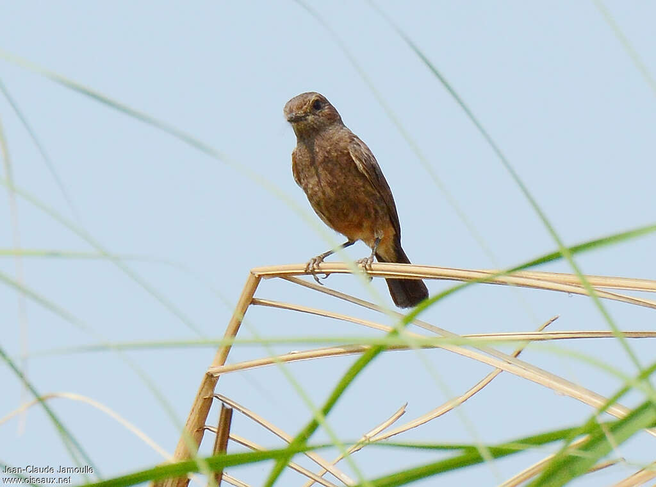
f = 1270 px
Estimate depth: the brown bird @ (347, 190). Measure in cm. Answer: 64.9
